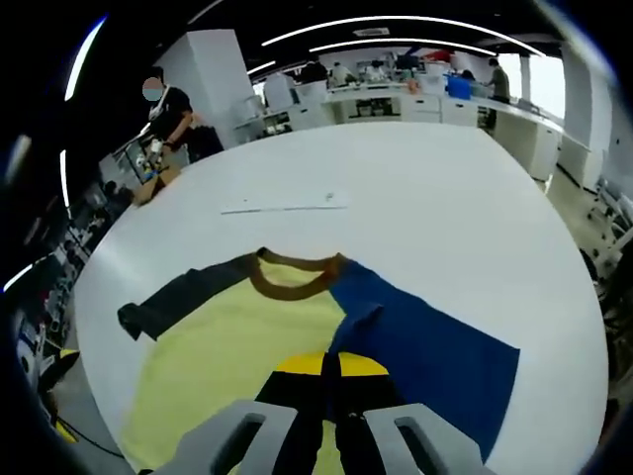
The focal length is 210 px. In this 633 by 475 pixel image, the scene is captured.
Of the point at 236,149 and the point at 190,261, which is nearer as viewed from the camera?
the point at 190,261

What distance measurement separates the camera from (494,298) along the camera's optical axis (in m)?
0.179

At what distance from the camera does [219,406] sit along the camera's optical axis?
0.519 feet

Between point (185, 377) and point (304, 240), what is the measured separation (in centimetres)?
25.6

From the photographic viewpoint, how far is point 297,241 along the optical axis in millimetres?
308

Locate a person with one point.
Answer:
[168,109]

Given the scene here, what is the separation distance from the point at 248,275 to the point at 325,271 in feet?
0.362

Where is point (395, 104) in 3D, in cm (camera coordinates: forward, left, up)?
(343.9, -142.3, 317.1)

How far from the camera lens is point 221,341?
0.213 m

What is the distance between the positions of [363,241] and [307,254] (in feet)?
0.257

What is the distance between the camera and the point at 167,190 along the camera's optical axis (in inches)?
32.11

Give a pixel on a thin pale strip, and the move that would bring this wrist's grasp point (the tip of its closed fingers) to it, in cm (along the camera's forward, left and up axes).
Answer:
[287,208], offset (25.0, 8.6, 14.1)

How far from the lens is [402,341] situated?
0.557ft

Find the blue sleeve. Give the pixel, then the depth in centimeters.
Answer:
(426,357), 15.3 centimeters

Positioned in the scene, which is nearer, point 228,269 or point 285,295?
point 285,295

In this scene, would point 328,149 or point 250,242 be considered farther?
point 328,149

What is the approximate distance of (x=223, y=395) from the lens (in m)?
0.167

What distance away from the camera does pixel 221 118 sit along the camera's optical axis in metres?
1.951

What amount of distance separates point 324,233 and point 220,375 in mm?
238

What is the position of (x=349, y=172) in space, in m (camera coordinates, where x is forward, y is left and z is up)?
(0.424, -0.047, 0.175)
